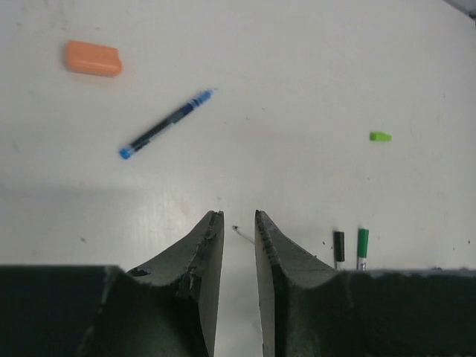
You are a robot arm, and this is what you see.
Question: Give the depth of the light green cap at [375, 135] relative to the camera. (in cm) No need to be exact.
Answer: Approx. 45 cm

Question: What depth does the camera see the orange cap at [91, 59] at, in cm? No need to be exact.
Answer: Approx. 24 cm

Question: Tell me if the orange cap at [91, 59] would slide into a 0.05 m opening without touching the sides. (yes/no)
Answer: Yes

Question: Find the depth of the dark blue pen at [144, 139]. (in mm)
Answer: Approx. 269 mm

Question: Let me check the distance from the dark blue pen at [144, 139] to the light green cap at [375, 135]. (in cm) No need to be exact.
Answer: Approx. 35 cm

